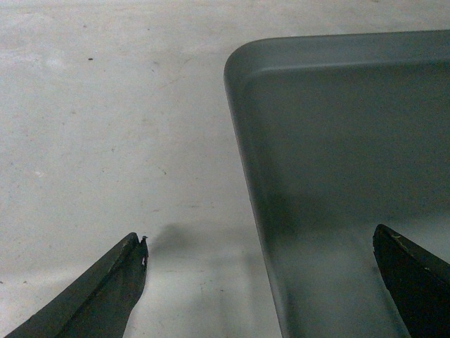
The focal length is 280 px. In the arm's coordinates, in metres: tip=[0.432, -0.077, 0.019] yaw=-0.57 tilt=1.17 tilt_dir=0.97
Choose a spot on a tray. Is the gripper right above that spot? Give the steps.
Tray: at (341, 116)
Going straight down, the gripper lands at: (251, 246)
Offset right in the picture ~ 0.054 m
Offset up in the picture ~ 0.073 m
Picture right, in the arm's axes = (cos(yaw), sin(yaw)) = (cos(-0.57), sin(-0.57)) = (0.842, -0.540)
Picture up, in the arm's axes = (-sin(yaw), cos(yaw)) = (0.540, 0.842)
Move = offset right * picture right + offset up * picture up = 0.054 * (0.842, -0.540) + 0.073 * (0.540, 0.842) = (0.085, 0.032) m
New position = tip + move = (0.432, -0.077) + (0.085, 0.032) = (0.517, -0.045) m
Distance to move = sqrt(0.085**2 + 0.032**2) = 0.091 m
Lined up (within 0.02 m)? 0.091 >= 0.02, so no
